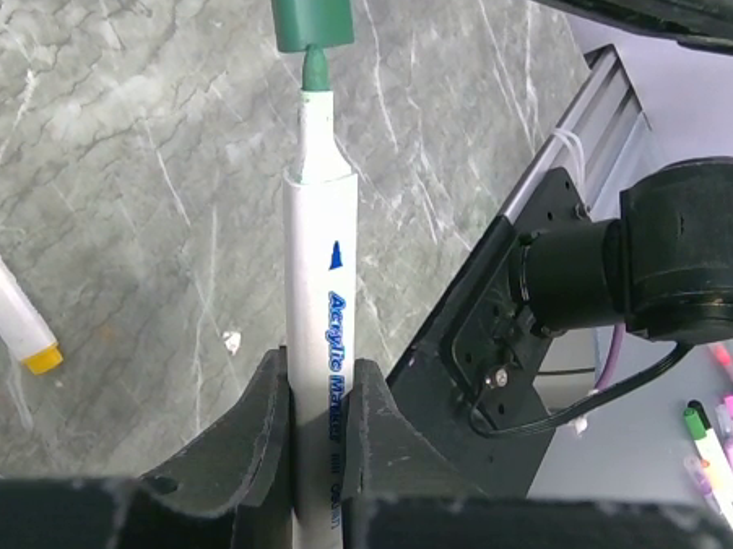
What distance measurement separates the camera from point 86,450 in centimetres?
21.0

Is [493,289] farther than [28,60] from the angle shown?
Yes

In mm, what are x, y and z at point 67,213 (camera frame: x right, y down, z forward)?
(-104, -21, 218)

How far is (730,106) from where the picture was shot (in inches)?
22.38

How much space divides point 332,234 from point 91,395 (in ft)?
0.488

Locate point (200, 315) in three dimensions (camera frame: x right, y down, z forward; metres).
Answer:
(-0.065, 0.016, 0.249)

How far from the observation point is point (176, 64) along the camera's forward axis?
25.9 centimetres

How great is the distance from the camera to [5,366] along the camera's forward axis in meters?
0.197

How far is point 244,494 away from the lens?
0.072 m

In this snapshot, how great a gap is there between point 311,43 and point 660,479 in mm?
526

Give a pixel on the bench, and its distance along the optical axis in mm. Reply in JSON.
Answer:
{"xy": [85, 96], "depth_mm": 230}

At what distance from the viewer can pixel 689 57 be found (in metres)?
0.561

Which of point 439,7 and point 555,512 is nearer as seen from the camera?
point 555,512

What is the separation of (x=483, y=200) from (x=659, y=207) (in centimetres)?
11.1

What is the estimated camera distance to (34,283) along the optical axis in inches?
8.17

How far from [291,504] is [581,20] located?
22.02 inches

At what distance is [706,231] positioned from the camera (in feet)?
0.984

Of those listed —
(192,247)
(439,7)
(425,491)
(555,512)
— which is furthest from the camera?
(439,7)
